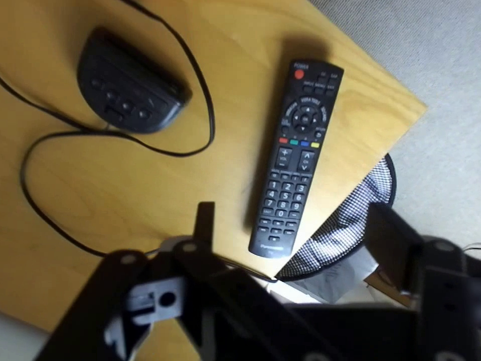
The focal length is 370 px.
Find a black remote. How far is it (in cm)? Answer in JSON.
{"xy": [295, 164], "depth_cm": 37.0}
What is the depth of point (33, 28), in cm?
32.5
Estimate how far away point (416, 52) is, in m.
1.091
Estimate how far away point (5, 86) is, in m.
0.344
